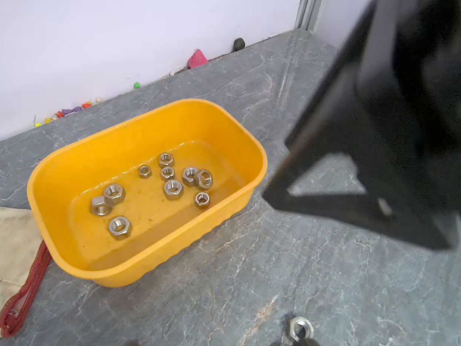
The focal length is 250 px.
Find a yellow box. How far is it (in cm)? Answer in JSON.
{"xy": [192, 129], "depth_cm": 37.4}
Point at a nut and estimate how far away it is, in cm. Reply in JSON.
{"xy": [120, 224], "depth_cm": 30.6}
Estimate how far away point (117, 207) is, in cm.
32.4
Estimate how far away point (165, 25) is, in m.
0.461
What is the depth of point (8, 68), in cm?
36.0
